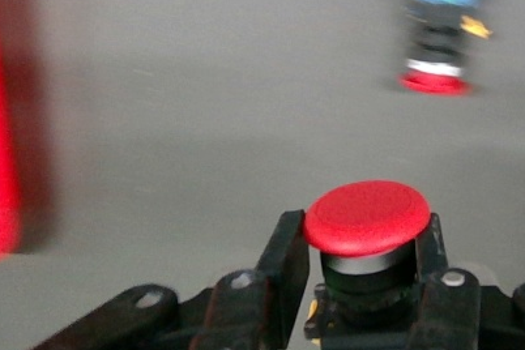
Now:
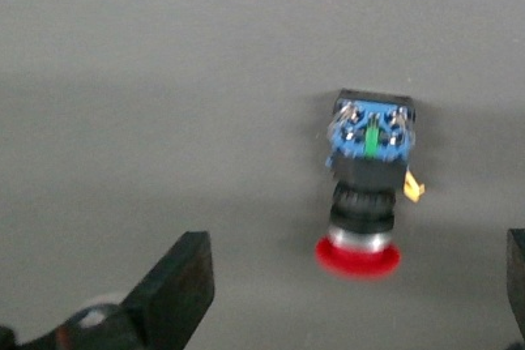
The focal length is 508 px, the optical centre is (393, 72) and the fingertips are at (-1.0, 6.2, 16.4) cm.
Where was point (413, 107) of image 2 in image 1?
out of view
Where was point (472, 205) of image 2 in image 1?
[522, 47]
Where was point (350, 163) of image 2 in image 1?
[427, 7]
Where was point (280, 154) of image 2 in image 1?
[370, 12]
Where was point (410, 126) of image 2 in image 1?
out of view
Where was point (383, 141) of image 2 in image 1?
out of view
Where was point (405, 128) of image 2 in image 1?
out of view
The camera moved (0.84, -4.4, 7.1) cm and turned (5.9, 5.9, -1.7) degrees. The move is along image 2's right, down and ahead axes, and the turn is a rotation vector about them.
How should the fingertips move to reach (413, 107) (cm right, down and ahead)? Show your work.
Same point in image 1: out of view, so can't triangulate
Depth by eye ~ 23.1 cm
Right of the camera = (x - centre x) * depth / focal length = (413 - 393) * 23.1 / 508 = 0.9 cm
Down from the camera = (y - centre y) * depth / focal length = (107 - 72) * 23.1 / 508 = 1.6 cm
Offset = (right, down, depth) - fingertips = (0.9, 1.6, 23.1) - (-1.0, 6.2, 16.4) = (1.9, -4.6, 6.7) cm
Between the fingers? no
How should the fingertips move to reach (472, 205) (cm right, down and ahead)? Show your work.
Same point in image 1: (522, 47)
Lens distortion: small
Without the rotation = (522, 47) rotated by (-5.9, -5.9, 1.7) degrees = (467, 102)
Disparity in y = 102 - 205 = -103 px
Pixels from centre = 102 - 72 = 30 px
Depth = (focal length * move down - pixels from centre * move ahead) / disparity = (508 * (-4.4) - 30 * 7.1) / (-103) = (-2235.2 - 213) / (-103) = -2448.2 / (-103) = 23.8 cm
Right of the camera = (x - centre x) * depth / focal length = (472 - 393) * 23.8 / 508 = 3.7 cm
Down from the camera = (y - centre y) * depth / focal length = (205 - 72) * 23.8 / 508 = 6.2 cm
Offset = (right, down, depth) - fingertips = (3.7, 6.2, 23.8) - (-1.0, 6.2, 16.4) = (4.7, 0.0, 7.4) cm
Between the fingers? no
